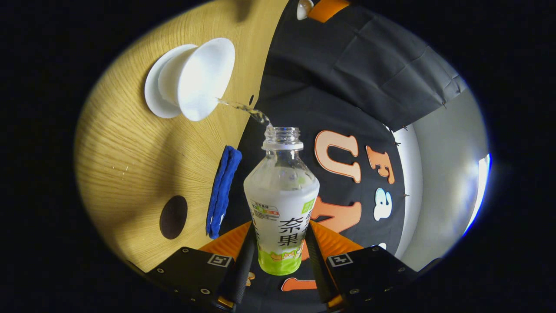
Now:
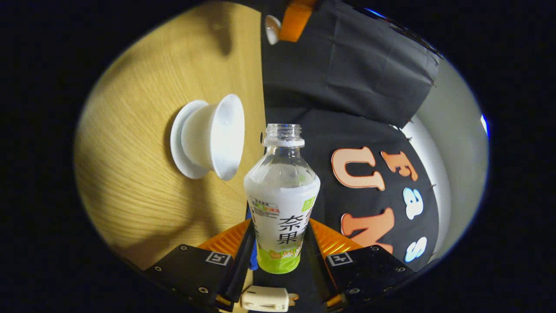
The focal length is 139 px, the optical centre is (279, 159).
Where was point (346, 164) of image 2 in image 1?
[329, 147]
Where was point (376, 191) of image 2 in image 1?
[351, 182]
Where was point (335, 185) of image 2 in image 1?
[313, 165]
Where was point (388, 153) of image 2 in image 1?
[373, 150]
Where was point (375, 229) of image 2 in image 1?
[341, 220]
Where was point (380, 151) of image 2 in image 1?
[366, 145]
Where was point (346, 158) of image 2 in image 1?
[331, 140]
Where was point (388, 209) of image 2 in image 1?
[357, 204]
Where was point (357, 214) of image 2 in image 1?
[327, 199]
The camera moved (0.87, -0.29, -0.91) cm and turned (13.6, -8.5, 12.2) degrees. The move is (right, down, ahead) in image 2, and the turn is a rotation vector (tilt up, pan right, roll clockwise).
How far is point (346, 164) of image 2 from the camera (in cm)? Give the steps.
Match in image 1: (329, 147)
Lens distortion: too large to triangulate
Depth ~ 60.6 cm
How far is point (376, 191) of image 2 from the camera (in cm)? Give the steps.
Match in image 1: (351, 182)
Lens distortion: too large to triangulate
Depth ~ 51.3 cm
